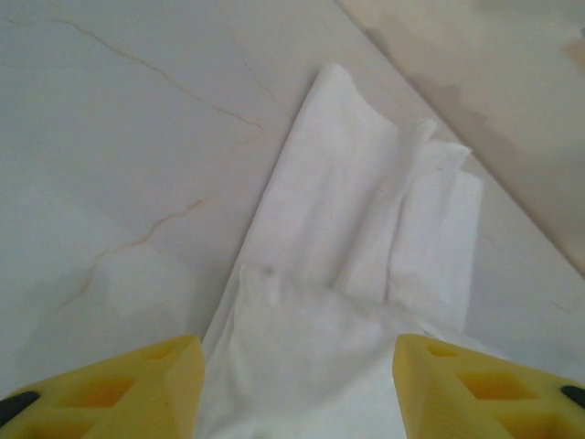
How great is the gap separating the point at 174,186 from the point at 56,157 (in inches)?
2.37

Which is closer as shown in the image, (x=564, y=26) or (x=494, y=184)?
(x=564, y=26)

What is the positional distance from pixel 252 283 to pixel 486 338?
26.0 centimetres

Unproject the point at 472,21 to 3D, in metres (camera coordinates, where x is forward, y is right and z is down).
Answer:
(0.271, 0.137, -0.151)

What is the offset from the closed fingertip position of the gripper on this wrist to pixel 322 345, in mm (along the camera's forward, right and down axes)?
(95, 14, 31)

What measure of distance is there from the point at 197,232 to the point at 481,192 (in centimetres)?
29.5

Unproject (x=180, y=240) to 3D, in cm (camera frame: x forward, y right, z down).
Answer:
(20.8, -6.5, 1.3)

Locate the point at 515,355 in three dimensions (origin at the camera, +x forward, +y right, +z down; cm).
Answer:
(35.2, 22.0, 13.5)

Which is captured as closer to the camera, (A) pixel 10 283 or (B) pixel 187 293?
(A) pixel 10 283

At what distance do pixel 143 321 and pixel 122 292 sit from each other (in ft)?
0.064

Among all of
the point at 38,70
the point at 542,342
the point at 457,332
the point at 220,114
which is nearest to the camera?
the point at 38,70

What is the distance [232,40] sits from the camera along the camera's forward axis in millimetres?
248

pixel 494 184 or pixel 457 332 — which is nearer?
pixel 457 332

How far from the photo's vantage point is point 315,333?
0.190 metres

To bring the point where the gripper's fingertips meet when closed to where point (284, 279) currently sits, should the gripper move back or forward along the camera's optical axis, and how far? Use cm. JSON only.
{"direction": "forward", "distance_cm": 11.0}

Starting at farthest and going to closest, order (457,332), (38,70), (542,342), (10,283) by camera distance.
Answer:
(542,342) > (457,332) > (38,70) > (10,283)

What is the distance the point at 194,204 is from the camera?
21.5 centimetres

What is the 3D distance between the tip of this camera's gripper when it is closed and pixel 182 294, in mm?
128

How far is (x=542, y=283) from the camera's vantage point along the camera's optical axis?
0.399 m

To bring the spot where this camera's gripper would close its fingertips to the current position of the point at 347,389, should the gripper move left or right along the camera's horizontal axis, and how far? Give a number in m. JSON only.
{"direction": "right", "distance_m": 0.027}

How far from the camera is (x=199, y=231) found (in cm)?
21.4

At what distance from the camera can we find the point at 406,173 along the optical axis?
1.022 ft

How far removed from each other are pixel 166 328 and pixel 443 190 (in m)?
0.258

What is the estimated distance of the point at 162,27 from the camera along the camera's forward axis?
0.734 feet

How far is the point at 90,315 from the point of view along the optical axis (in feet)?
0.589

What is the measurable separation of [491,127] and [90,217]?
341 mm

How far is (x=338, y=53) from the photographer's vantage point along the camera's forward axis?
0.297m
